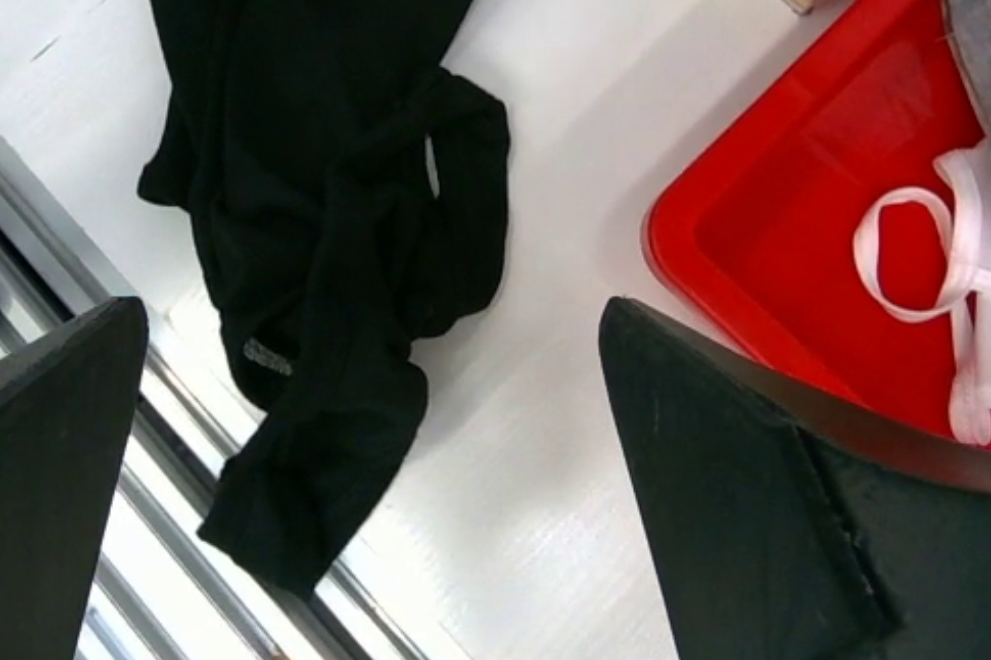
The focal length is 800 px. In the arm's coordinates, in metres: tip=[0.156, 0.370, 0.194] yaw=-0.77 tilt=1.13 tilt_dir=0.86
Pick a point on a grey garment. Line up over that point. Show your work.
Grey garment: pixel (981, 7)
Going straight down, the gripper lands at: (429, 371)
Offset right in the image ≈ 0.223 m
Offset up in the image ≈ 0.141 m
Image right, in the arm's axes = (cos(yaw), sin(yaw)) = (cos(-0.77), sin(-0.77)) = (0.718, -0.696)
Image up, in the arm's axes = (-sin(yaw), cos(yaw)) = (0.696, 0.718)
Move = offset right · image right + offset up · image up = 0.223 · (0.718, -0.696) + 0.141 · (0.696, 0.718) = (0.258, -0.054) m
Goal = tip + move = (0.156, 0.370) + (0.258, -0.054) = (0.414, 0.316) m
Distance to move = √(0.258² + (-0.054)²) = 0.264 m
Lined up already (within 0.02 m)? 0.264 ≥ 0.02, so no
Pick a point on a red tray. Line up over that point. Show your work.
Red tray: pixel (750, 236)
Going straight down, the gripper lands at: (429, 371)
Offset right in the image ≈ 0.126 m
Offset up in the image ≈ 0.053 m
Image right, in the arm's axes = (cos(yaw), sin(yaw)) = (cos(-0.77), sin(-0.77)) = (0.718, -0.696)
Image up, in the arm's axes = (-sin(yaw), cos(yaw)) = (0.696, 0.718)
Move = offset right · image right + offset up · image up = 0.126 · (0.718, -0.696) + 0.053 · (0.696, 0.718) = (0.127, -0.050) m
Goal = tip + move = (0.156, 0.370) + (0.127, -0.050) = (0.283, 0.320) m
Distance to move = √(0.127² + (-0.050)²) = 0.136 m
Lined up already (within 0.02 m)? 0.136 ≥ 0.02, so no
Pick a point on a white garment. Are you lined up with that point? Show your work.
White garment: pixel (981, 238)
Going straight down, the gripper lands at: (429, 371)
Offset right in the image ≈ 0.202 m
Offset up in the image ≈ 0.046 m
Image right, in the arm's axes = (cos(yaw), sin(yaw)) = (cos(-0.77), sin(-0.77)) = (0.718, -0.696)
Image up, in the arm's axes = (-sin(yaw), cos(yaw)) = (0.696, 0.718)
Move = offset right · image right + offset up · image up = 0.202 · (0.718, -0.696) + 0.046 · (0.696, 0.718) = (0.177, -0.108) m
Goal = tip + move = (0.156, 0.370) + (0.177, -0.108) = (0.333, 0.262) m
Distance to move = √(0.177² + (-0.108)²) = 0.207 m
Lined up (within 0.02 m)? 0.207 ≥ 0.02, so no
